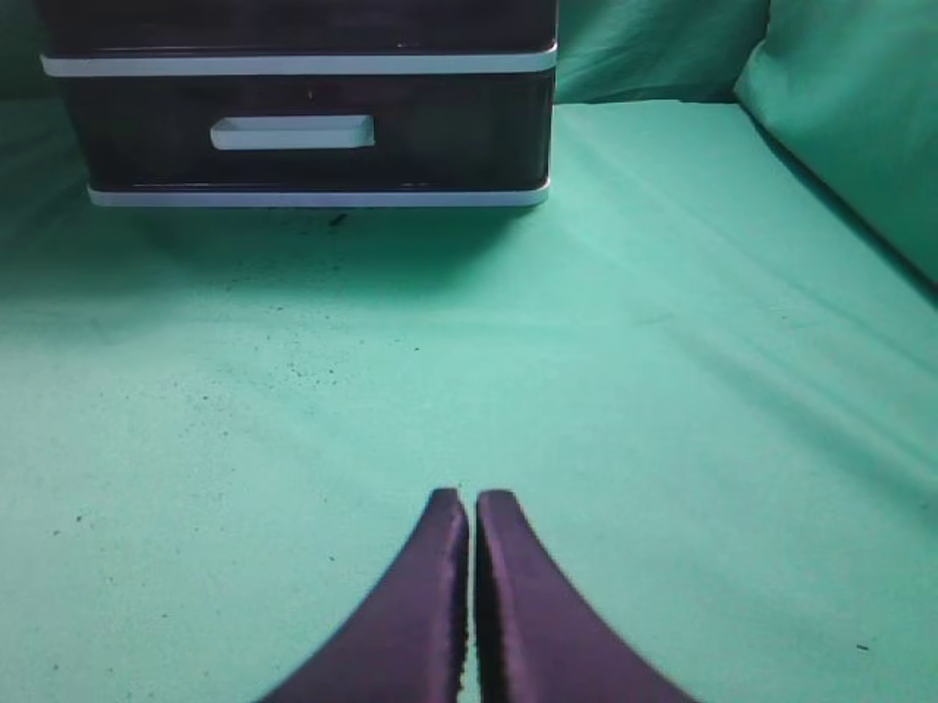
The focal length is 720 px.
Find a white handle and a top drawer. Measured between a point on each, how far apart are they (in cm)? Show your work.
White handle: at (324, 131), depth: about 39.7 cm
Top drawer: at (85, 28), depth: about 39.3 cm
Difference across the image: about 13.9 cm
Depth difference = 39.7 - 39.3 = 0.4 cm
Straight-line distance = sqrt(difference across the image^2 + depth difference^2) = sqrt(13.9^2 + 0.4^2) = 13.9 cm
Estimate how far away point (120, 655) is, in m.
0.236
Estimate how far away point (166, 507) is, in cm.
28.4
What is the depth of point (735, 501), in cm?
27.4
